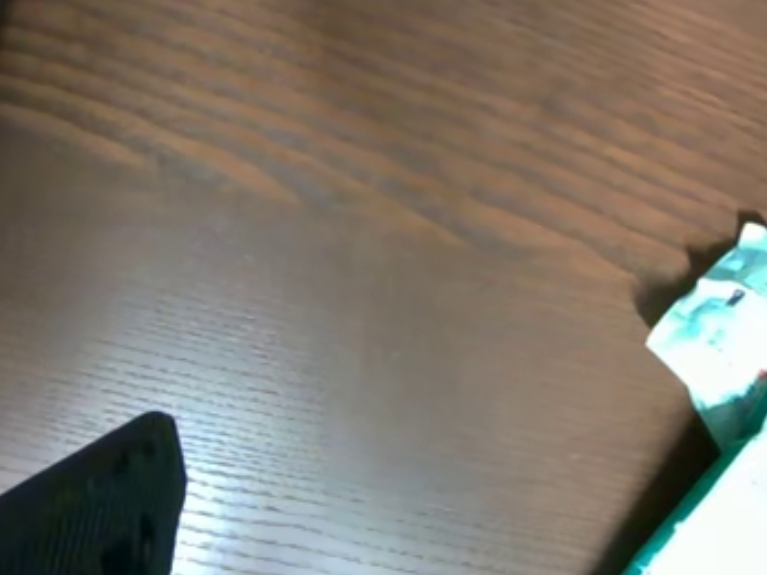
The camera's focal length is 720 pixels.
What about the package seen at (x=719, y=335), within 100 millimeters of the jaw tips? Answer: Nope.
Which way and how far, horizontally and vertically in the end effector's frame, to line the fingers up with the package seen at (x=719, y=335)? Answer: Right 111 millimeters; down 123 millimeters.
